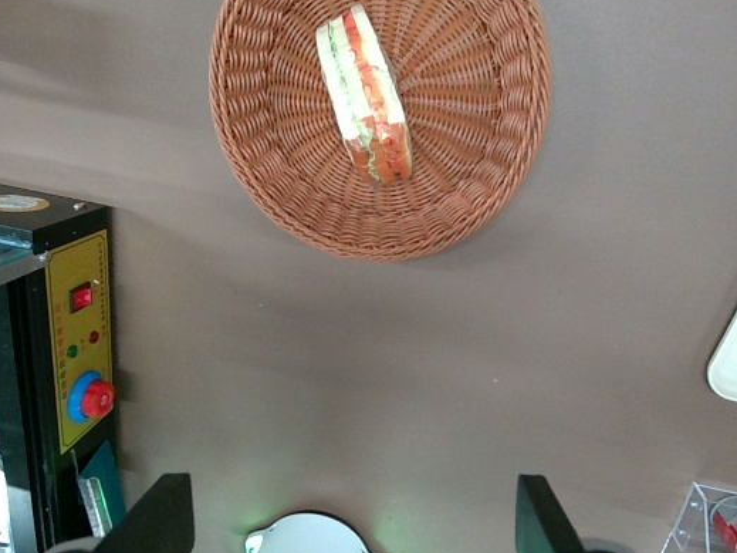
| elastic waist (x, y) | Not visible. |
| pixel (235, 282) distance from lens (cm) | 61.9 |
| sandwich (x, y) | (364, 93) |
